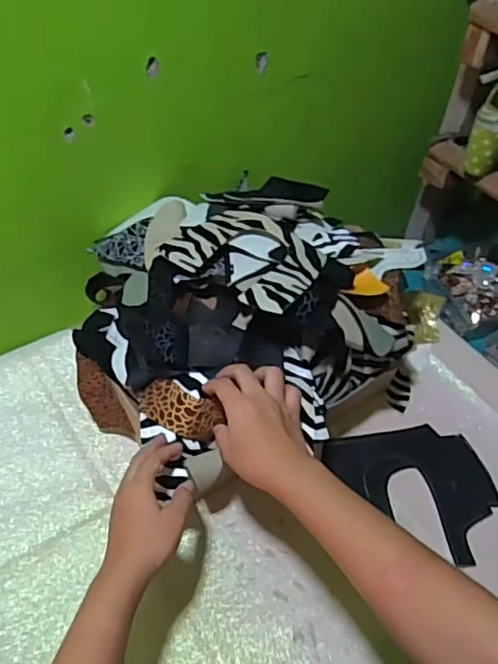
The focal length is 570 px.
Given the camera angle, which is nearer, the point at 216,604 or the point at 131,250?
the point at 216,604

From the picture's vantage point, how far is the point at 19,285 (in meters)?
0.729

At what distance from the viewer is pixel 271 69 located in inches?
28.93

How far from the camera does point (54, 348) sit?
0.760 m

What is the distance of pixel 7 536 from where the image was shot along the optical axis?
60.4cm

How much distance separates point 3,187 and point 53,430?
0.288 meters

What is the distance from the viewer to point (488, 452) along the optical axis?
693 mm

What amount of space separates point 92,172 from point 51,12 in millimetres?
169

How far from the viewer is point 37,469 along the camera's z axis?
2.170ft

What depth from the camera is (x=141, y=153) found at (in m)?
0.699

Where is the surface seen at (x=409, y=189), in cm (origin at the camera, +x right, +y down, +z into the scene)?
(28.7, -25.1, 107.1)

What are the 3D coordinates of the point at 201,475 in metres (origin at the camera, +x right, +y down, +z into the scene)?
(-0.047, 0.143, 0.554)

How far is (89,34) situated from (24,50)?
0.213ft

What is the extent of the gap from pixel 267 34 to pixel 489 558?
2.123ft

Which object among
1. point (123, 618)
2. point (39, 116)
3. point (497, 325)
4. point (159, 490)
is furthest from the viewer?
point (497, 325)

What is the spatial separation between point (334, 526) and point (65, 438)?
15.73 inches

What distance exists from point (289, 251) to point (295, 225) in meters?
0.071

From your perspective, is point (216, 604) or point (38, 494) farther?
point (38, 494)

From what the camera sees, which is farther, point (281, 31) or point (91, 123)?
point (281, 31)

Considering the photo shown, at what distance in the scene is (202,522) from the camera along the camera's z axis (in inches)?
24.86

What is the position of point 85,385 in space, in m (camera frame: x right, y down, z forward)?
(-0.187, 0.062, 0.645)

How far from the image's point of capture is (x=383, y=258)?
0.652 metres

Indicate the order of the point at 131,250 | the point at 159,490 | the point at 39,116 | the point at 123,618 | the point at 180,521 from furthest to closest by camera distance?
the point at 131,250 > the point at 39,116 > the point at 159,490 > the point at 180,521 > the point at 123,618
